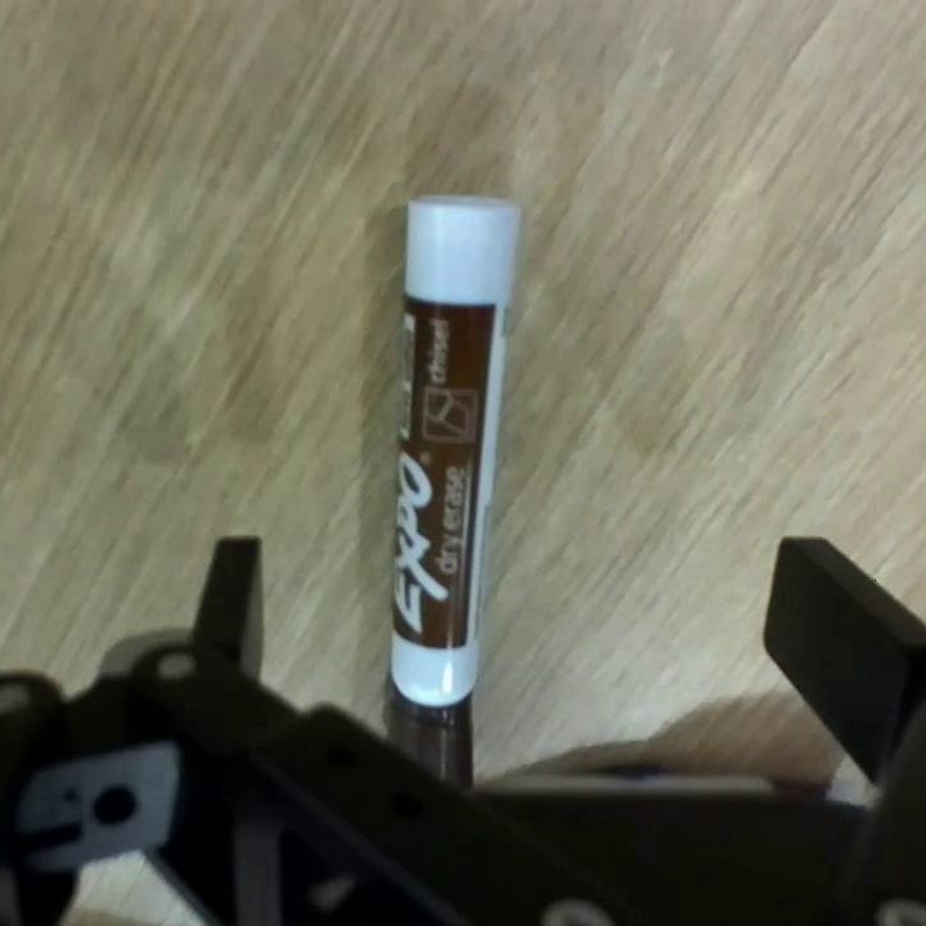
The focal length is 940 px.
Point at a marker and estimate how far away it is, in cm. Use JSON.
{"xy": [462, 226], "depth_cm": 14.0}
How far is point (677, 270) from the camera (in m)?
0.158
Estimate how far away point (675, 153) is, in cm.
15.0
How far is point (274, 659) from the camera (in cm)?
18.0
